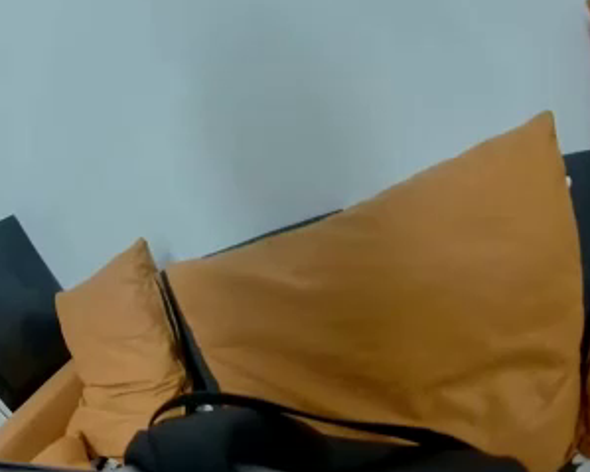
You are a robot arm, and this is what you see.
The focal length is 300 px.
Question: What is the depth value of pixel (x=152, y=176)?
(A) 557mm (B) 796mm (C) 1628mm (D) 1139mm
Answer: (A) 557mm

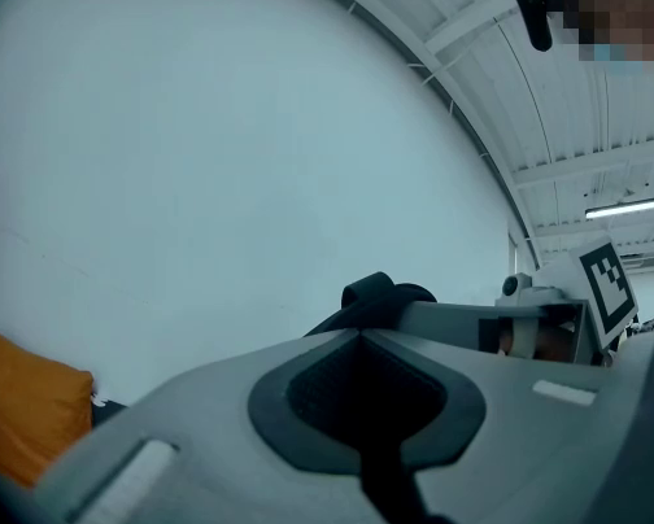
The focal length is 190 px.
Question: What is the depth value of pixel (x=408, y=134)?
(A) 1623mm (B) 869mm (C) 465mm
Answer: (B) 869mm

